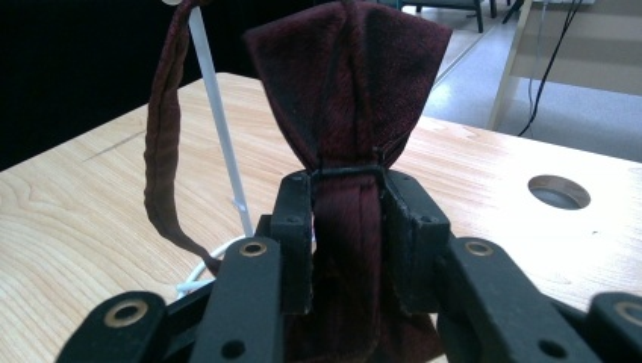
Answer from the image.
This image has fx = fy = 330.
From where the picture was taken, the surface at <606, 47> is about 1057 mm away.
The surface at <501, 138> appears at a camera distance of 377 mm.
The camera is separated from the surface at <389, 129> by 95 mm.
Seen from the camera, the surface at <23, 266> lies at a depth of 274 mm.
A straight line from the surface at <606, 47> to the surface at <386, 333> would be 1404 mm long.
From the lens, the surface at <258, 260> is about 67 mm away.
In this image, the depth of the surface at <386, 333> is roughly 94 mm.
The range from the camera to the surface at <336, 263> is 89 mm.
